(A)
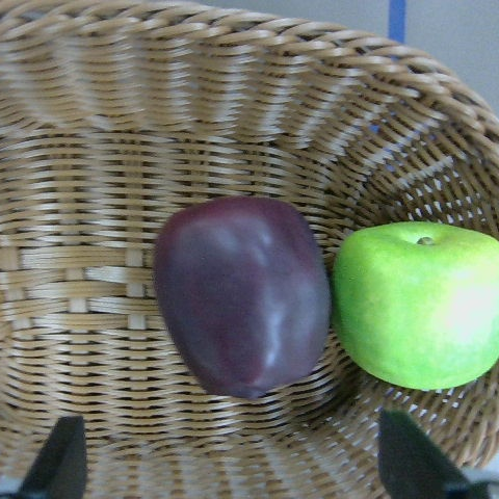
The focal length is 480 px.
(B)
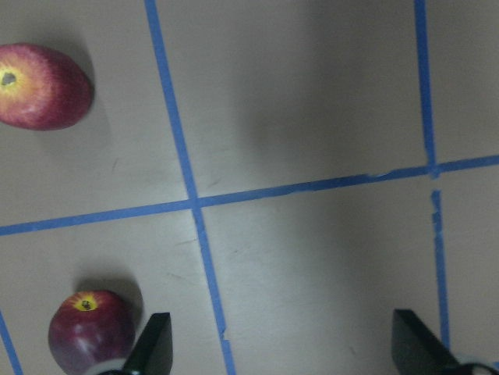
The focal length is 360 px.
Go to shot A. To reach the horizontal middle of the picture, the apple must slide left.
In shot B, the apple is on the left.
